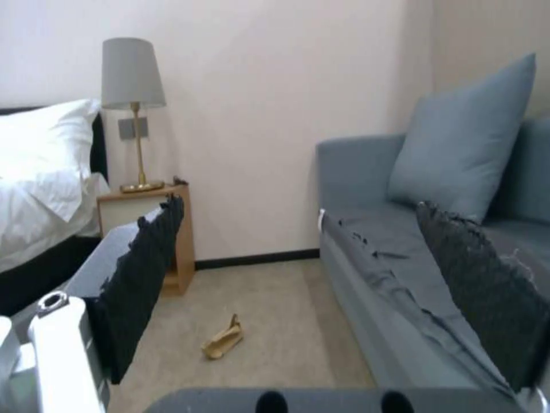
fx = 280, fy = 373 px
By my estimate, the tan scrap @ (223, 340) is 1.1 metres from the camera.
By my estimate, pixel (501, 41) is 1.3 metres from the camera.
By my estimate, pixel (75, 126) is 1.5 metres from the camera.
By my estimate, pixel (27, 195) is 1.1 metres from the camera.
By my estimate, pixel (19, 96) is 1.7 metres from the camera.
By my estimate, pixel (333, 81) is 1.7 metres from the camera.
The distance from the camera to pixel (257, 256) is 1.9 metres.
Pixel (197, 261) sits 1.8 metres from the camera.
